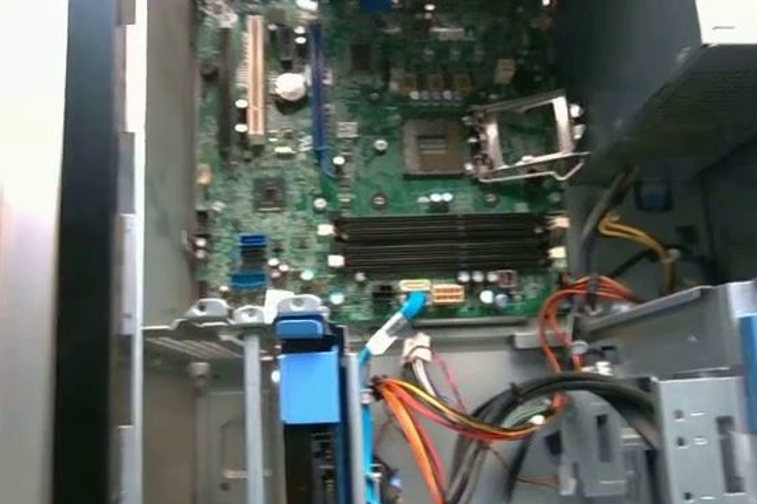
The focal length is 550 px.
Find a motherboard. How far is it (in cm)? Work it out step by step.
Position in the image: (389, 133)
Endpoints: (198, 156), (579, 156)
Size in pixels = 579 - 198 = 381 px
Real size ≈ 24.9 cm
Depth = focal length × real size / size in pixels = 550 × 24.9 / 381 = 35.9 cm
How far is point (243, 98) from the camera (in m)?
0.362
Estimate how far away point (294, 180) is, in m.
0.360
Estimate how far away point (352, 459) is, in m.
0.210
